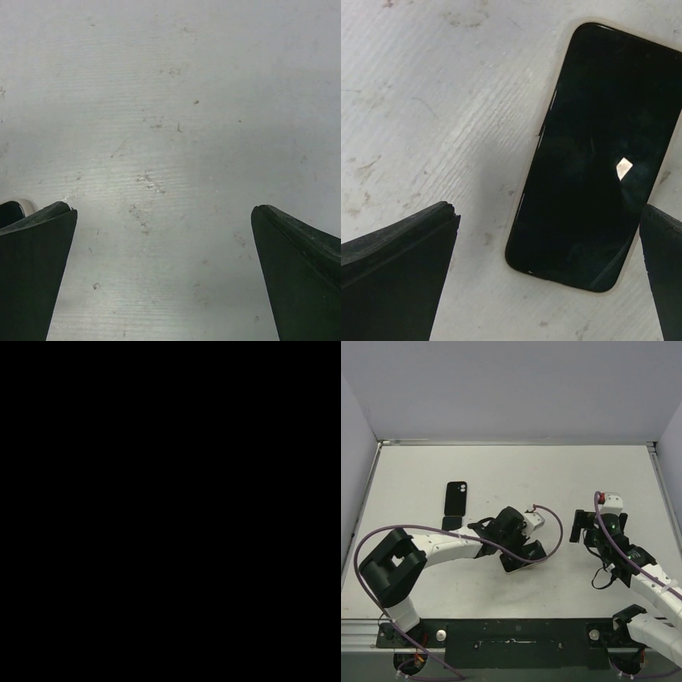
With the gripper as reference, the phone seen at (604, 152) sits to the right.
For the fingertips to be even with the phone seen at (604, 152), the arm must advance 0.044 m.
